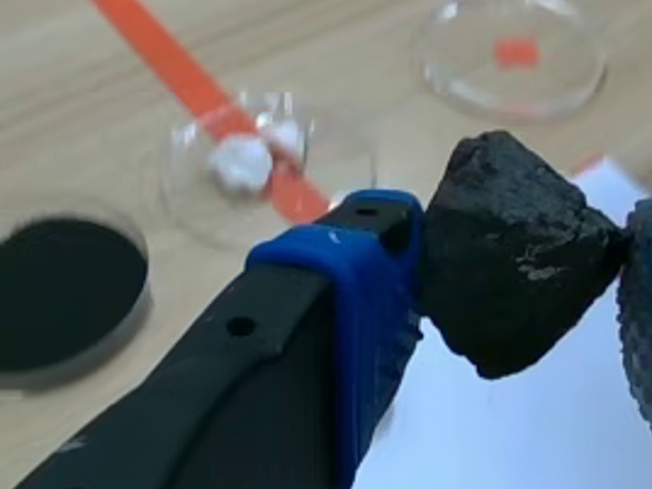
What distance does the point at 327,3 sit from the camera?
500mm

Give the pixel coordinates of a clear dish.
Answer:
(32, 298)

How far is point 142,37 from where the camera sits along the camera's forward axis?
48.3cm

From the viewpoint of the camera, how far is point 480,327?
14.1 cm

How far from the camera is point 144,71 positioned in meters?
0.466

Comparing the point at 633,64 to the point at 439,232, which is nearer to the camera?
the point at 439,232

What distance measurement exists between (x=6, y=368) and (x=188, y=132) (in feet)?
0.452

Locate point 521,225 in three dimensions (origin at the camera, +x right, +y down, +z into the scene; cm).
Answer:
(2.7, -0.3, 13.2)

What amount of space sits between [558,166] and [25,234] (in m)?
0.227

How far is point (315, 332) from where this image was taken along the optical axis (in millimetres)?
110

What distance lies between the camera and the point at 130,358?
0.358m

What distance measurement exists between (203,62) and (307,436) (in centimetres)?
37.9

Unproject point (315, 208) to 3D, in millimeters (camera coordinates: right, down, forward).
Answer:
(-4, -15, 405)

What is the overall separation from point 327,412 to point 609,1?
0.438 m

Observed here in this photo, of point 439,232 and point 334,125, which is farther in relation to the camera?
point 334,125

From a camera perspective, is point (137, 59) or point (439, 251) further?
point (137, 59)

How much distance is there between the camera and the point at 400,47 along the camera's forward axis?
18.76 inches

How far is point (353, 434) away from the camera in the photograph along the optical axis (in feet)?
0.404
